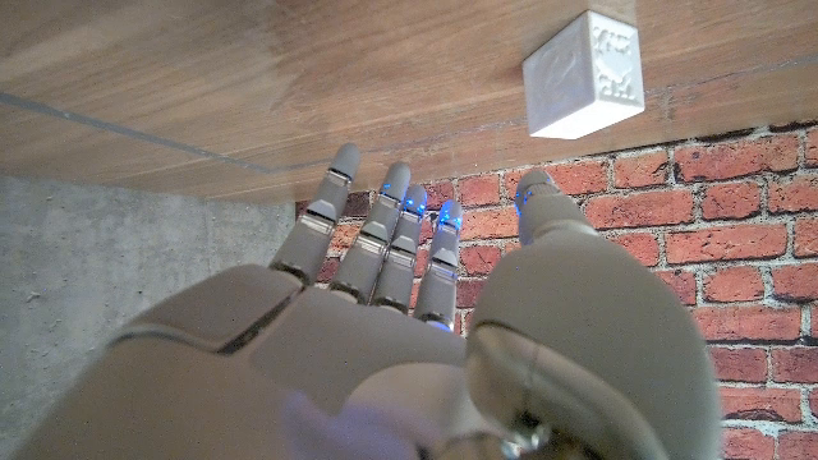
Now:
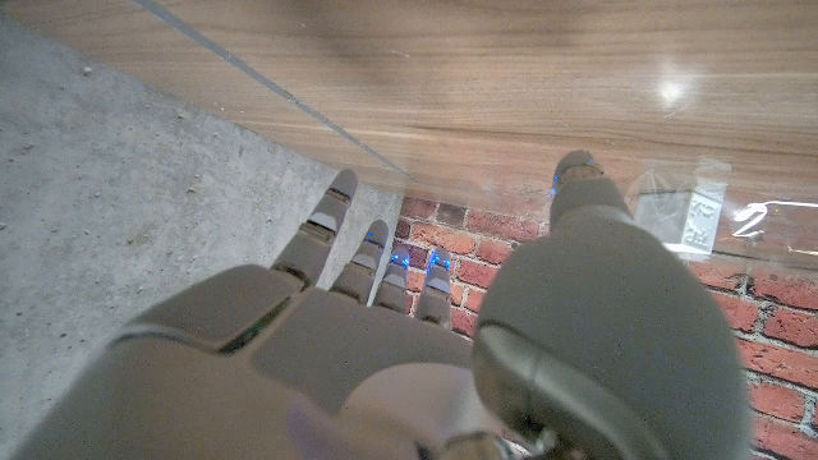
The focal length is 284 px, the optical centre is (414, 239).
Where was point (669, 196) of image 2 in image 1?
[558, 38]
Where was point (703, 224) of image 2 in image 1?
[620, 64]
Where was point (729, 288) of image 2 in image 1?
[658, 182]
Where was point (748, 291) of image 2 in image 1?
[677, 179]
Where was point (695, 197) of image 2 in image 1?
[595, 20]
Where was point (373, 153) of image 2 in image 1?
[132, 134]
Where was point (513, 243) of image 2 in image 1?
[431, 214]
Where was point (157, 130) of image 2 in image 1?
out of view
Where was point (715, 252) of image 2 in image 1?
[635, 149]
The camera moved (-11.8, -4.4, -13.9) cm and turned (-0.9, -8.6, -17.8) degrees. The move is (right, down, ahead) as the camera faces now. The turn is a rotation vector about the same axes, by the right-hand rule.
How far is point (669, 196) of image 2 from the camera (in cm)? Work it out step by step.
Match in image 1: (558, 38)
Lens distortion: small, but non-square pixels can throw off triangulation
Estimated depth: about 30.8 cm
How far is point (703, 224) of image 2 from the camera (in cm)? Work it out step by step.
Match in image 1: (620, 64)
Lens distortion: small, but non-square pixels can throw off triangulation
Estimated depth: about 30.2 cm
